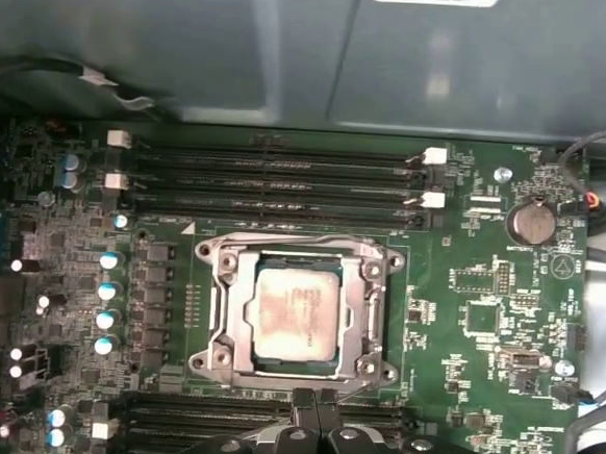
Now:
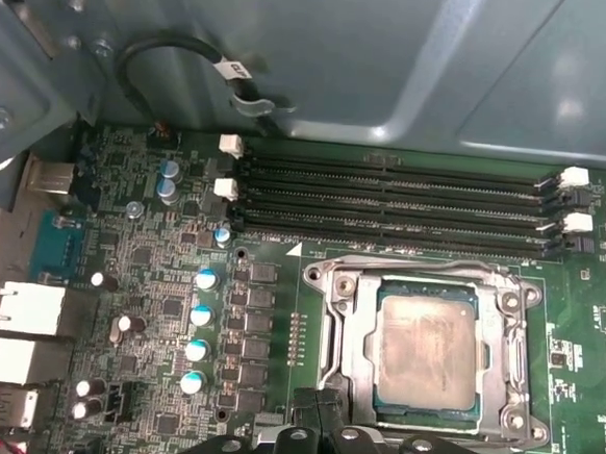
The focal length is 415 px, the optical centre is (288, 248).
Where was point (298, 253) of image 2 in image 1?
[191, 232]
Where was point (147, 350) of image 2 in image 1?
[69, 319]
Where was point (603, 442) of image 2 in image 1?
[443, 379]
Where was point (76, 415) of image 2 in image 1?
[13, 375]
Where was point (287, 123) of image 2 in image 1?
[177, 109]
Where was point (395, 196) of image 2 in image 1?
[276, 177]
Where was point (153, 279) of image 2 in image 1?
[69, 260]
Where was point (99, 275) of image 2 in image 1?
[18, 262]
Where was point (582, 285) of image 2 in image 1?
[442, 251]
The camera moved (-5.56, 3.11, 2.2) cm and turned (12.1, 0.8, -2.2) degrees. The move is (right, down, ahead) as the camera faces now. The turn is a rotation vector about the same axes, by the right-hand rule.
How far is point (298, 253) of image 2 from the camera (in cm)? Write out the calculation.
Same point in image 1: (191, 232)
Lens distortion: small
With the camera's turn undone = (191, 232) rotated by (-12.1, -0.8, 2.2) degrees = (182, 317)
Disparity in x = 182 − 298 = -116 px
Pixels from centre = 182 − 288 = -106 px
Depth = (focal length × move right − pixels from centre × move ahead) ÷ disparity = (415 × (-5.56) − (-106) × 2.2) ÷ (-116) = (-2307.4 − (-233.2)) ÷ (-116) = -2074.2 ÷ (-116) = 17.9 cm
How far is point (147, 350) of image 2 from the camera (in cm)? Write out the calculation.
Same point in image 1: (69, 319)
Lens distortion: small
With the camera's turn undone = (69, 319) rotated by (-12.1, -0.8, 2.2) degrees = (44, 406)
Disparity in x = 44 − 147 = -103 px
Pixels from centre = 44 − 288 = -244 px
Depth = (focal length × move right − pixels from centre × move ahead) ÷ disparity = (415 × (-5.56) − (-244) × 2.2) ÷ (-103) = (-2307.4 − (-536.8)) ÷ (-103) = -1770.6 ÷ (-103) = 17.2 cm
